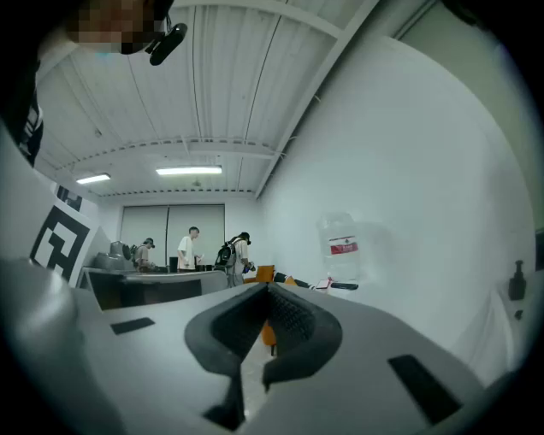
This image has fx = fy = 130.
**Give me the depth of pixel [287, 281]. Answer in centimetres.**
It's about 167.9 cm away.

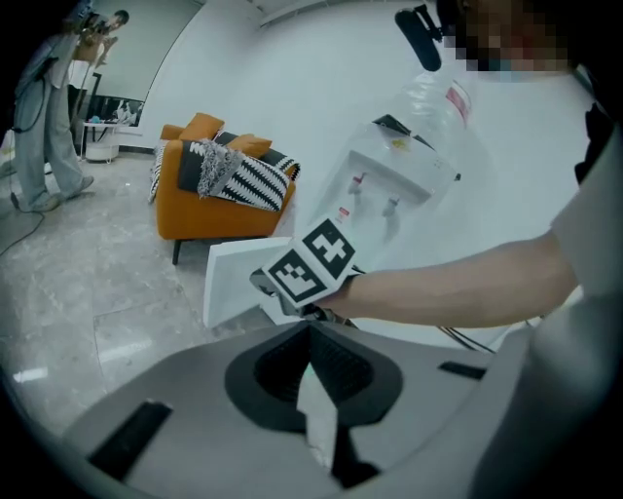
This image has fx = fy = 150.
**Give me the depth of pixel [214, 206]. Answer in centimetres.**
It's about 54.8 cm away.

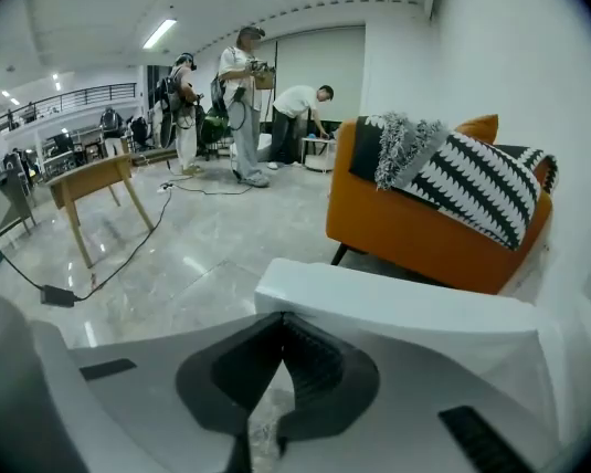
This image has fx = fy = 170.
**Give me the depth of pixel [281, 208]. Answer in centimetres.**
It's about 116.6 cm away.

